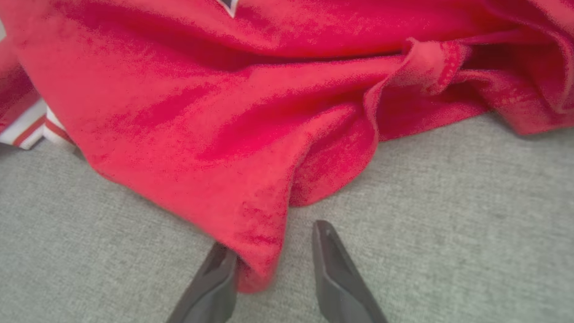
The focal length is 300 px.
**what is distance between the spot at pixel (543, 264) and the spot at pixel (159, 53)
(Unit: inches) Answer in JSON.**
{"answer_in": 6.5}

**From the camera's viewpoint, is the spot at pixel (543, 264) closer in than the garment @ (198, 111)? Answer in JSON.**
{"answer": true}

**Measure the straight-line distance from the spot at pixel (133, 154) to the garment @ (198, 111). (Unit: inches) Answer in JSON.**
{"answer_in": 1.3}

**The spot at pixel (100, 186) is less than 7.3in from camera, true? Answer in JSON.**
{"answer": true}

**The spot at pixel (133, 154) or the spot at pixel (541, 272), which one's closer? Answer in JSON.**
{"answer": "spot at pixel (541, 272)"}

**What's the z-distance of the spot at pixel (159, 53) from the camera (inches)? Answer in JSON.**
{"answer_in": 5.6}

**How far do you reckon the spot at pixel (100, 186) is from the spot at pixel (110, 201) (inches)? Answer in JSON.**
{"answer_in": 0.5}

